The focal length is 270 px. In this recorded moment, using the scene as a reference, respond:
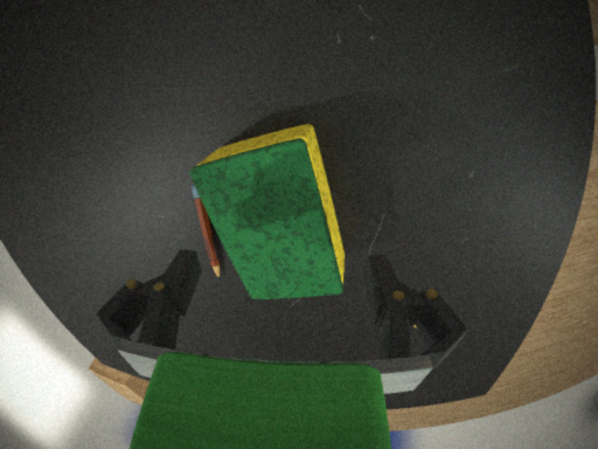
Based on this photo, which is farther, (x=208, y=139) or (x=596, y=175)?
(x=596, y=175)

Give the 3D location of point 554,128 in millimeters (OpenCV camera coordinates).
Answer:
(162, -61, 108)

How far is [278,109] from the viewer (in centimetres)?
14.0

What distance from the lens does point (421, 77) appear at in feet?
0.382

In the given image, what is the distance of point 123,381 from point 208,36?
211.6 centimetres

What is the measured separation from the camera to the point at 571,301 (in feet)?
4.224

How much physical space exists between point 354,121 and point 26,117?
320 millimetres

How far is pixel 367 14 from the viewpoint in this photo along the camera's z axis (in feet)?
0.339

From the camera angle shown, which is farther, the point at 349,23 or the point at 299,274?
the point at 299,274

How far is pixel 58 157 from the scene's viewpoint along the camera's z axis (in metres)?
0.181

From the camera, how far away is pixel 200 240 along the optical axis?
0.202 meters

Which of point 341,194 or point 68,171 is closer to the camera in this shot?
point 341,194

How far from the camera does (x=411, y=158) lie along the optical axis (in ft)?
0.466

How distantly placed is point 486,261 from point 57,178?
39.9 centimetres

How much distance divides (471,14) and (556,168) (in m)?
0.116

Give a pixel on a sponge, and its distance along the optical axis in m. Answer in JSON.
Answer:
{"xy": [275, 214], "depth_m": 0.133}

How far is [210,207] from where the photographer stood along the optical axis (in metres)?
0.137

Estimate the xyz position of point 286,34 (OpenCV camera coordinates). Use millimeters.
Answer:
(-6, -98, 116)

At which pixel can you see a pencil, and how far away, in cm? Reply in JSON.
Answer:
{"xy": [207, 232], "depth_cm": 18.7}
